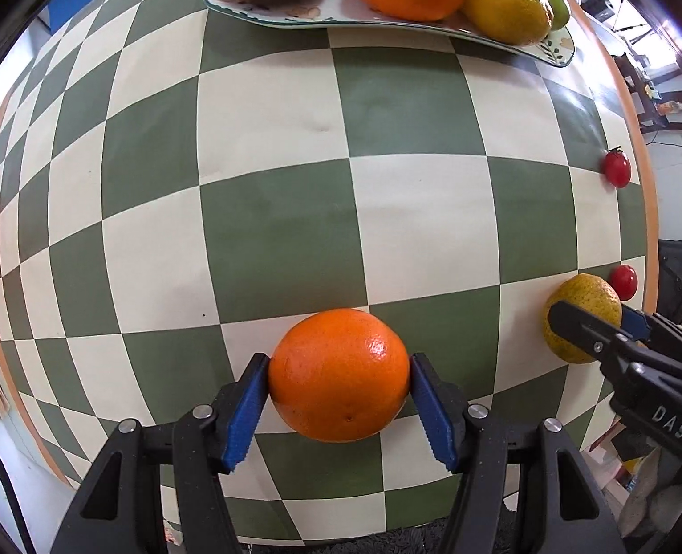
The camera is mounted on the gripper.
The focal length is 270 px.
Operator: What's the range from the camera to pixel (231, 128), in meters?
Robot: 0.118
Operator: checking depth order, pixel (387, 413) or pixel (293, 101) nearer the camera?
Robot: pixel (387, 413)
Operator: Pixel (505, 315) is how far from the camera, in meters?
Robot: 0.138
